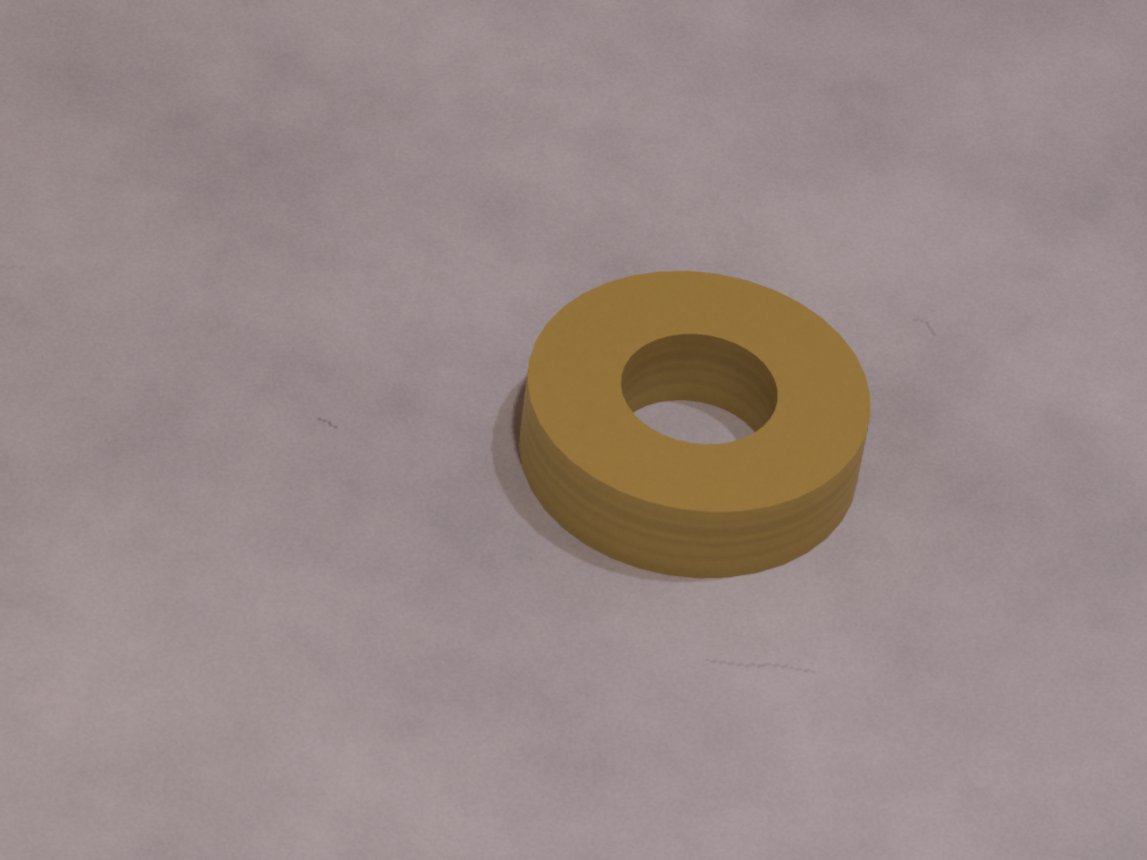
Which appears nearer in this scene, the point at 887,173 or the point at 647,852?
the point at 647,852

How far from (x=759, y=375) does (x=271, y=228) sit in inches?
4.48

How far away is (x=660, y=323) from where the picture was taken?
1013 mm

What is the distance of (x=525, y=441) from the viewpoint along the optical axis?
1001 mm

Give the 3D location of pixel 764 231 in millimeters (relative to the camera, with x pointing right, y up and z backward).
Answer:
(41, 43, -1064)

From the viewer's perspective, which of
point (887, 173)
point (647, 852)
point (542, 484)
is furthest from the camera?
point (887, 173)

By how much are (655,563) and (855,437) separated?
4.8cm

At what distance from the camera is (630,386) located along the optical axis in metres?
1.01

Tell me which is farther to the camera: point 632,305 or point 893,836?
point 632,305

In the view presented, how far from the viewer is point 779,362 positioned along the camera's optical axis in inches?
39.67

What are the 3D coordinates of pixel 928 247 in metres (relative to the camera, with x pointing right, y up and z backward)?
(0.077, 0.039, -1.066)

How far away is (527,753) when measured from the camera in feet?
3.12

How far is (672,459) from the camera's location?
0.98 m

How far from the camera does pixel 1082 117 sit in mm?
1102

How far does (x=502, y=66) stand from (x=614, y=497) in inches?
5.96

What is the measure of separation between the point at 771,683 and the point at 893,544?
1.90 inches

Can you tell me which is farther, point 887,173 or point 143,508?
point 887,173

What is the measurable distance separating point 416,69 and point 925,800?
0.23 m

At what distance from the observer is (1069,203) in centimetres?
108.1

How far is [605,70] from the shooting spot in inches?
43.21

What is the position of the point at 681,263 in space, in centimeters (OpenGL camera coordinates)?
(2.3, 3.6, -105.5)

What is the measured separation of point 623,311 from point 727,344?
2.2 centimetres

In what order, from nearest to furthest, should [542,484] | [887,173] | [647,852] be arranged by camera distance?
[647,852], [542,484], [887,173]
